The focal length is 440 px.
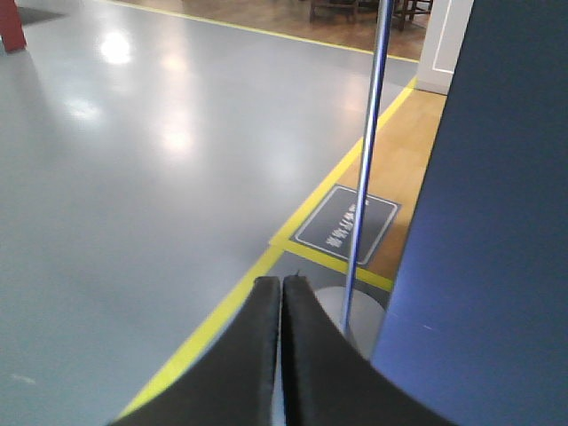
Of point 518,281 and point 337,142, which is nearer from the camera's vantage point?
point 518,281

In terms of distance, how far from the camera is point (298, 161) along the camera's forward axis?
205.9 cm

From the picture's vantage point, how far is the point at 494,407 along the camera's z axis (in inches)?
26.68

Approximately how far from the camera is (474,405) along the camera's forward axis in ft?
2.271

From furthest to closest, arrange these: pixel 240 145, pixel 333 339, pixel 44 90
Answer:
pixel 44 90 → pixel 240 145 → pixel 333 339

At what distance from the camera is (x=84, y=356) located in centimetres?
116.4

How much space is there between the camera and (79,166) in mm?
1971

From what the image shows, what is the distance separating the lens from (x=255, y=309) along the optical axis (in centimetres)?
9.5

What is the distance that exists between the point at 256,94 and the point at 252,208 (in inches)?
47.44

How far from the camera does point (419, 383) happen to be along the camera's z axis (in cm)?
72.1

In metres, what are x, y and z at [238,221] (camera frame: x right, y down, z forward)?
(-0.193, 0.094, 1.673)

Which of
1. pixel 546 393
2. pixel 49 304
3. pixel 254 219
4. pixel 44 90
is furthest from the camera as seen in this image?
pixel 44 90

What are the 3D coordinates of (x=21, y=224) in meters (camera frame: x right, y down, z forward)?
(-0.987, 0.104, 1.620)

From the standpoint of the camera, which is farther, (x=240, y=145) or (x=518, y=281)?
(x=240, y=145)

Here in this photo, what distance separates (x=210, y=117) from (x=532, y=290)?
2.107m

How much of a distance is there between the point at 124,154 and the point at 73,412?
128.4 centimetres

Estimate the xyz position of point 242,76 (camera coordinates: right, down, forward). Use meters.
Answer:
(-0.314, -0.820, 2.983)

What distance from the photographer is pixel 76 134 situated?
223.2cm

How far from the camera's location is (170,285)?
1395 mm

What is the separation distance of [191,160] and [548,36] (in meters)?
1.774

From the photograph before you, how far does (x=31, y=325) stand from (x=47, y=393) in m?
0.247

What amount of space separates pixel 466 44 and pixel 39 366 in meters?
1.228

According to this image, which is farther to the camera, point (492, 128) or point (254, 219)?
point (254, 219)
